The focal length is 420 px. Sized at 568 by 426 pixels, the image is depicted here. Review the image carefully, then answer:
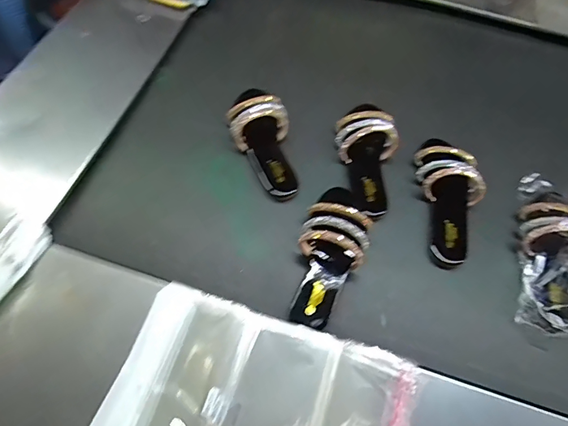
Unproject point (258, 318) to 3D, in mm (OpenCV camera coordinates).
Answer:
(-36, 145, 575)

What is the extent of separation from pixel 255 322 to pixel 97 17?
0.744 meters

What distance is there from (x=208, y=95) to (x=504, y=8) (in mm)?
763

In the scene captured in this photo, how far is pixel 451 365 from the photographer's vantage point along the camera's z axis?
2.007 ft

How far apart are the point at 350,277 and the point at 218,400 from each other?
26.2 centimetres

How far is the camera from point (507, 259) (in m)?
0.691

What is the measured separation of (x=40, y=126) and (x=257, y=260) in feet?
1.695

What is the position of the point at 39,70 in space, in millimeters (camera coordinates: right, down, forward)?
(-471, -274, 808)

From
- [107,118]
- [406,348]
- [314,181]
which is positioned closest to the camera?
[406,348]

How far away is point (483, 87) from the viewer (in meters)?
1.191

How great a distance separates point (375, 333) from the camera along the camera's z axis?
24.31 inches

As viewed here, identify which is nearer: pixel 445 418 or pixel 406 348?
pixel 445 418

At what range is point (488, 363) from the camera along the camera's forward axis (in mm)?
619

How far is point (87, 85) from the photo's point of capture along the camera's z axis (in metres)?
0.864

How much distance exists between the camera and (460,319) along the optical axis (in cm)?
64.7

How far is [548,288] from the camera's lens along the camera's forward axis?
653mm

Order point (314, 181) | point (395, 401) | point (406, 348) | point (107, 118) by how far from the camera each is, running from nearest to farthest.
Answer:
1. point (395, 401)
2. point (406, 348)
3. point (314, 181)
4. point (107, 118)

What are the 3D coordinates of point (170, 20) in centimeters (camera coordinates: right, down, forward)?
(-25.0, -42.7, 92.8)

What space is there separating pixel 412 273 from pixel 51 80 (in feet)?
2.515

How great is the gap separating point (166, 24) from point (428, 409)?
896 mm

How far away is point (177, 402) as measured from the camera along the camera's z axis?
1.695 feet

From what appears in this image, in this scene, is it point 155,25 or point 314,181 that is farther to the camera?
point 155,25

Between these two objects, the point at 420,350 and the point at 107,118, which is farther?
the point at 107,118
